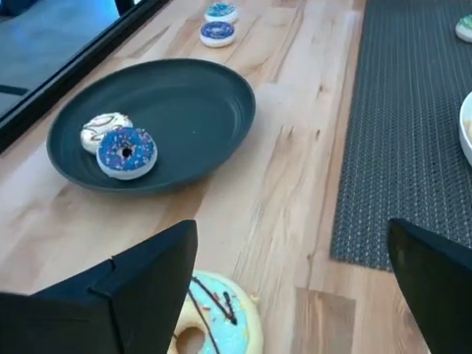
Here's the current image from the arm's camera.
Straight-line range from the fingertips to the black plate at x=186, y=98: 282 millimeters.
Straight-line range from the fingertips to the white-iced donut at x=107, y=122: 260 millimeters.
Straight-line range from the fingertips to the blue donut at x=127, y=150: 211 millimeters.
